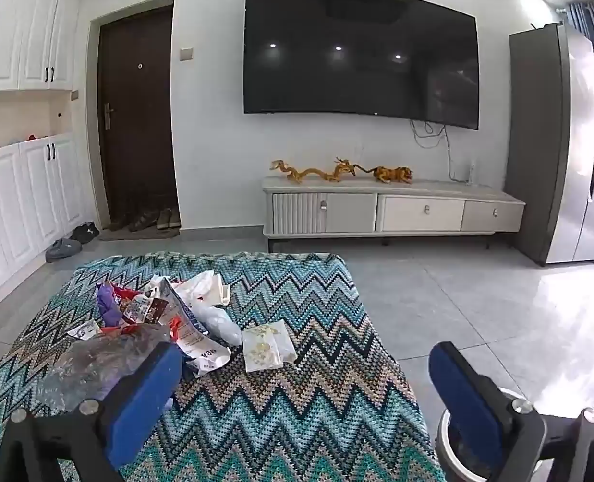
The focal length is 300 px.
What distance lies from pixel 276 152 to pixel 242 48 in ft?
2.335

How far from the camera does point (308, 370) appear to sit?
32.4cm

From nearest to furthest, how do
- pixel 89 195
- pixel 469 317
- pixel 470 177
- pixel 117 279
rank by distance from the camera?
pixel 117 279 < pixel 469 317 < pixel 470 177 < pixel 89 195

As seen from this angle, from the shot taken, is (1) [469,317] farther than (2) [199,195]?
No

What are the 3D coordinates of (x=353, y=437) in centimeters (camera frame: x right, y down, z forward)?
(5.3, 18.7, 23.3)

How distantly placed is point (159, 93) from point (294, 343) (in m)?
2.492

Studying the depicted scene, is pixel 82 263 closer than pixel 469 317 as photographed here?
No

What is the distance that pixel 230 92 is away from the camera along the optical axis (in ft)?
5.209

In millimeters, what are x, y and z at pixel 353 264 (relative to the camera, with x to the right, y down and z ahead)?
(308, 127, 1588)

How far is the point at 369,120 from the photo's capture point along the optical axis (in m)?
1.685

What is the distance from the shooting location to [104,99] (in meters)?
2.039

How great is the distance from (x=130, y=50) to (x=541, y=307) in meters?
3.490

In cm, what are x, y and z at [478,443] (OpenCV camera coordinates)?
(5.6, 6.2, 6.2)

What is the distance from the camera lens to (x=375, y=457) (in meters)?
0.209

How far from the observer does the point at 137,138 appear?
2205 millimetres

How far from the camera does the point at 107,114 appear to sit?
2100 mm

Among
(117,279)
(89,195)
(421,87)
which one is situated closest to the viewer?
(117,279)

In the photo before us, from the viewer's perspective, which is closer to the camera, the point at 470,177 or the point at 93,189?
the point at 470,177

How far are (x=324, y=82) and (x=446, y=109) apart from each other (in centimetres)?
82.2

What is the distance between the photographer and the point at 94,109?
1982 millimetres

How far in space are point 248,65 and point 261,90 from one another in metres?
0.177

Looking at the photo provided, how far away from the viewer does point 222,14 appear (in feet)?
4.565

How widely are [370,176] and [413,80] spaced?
0.702 m
